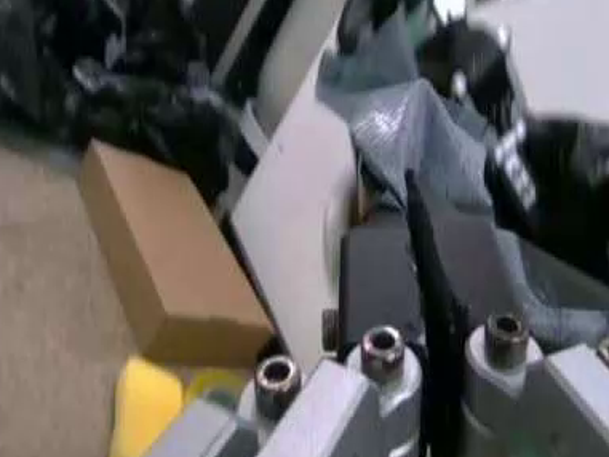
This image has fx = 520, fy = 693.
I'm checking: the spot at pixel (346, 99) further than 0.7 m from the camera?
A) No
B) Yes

A) No

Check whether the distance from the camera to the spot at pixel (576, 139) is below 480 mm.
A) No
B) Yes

B) Yes

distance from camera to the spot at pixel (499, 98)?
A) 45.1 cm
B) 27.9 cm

B) 27.9 cm

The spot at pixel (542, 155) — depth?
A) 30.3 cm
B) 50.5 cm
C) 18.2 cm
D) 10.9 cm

A) 30.3 cm

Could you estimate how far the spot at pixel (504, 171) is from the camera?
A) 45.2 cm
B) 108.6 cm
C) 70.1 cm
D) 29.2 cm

D) 29.2 cm

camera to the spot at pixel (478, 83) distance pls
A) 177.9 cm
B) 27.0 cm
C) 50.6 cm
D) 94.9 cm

B) 27.0 cm

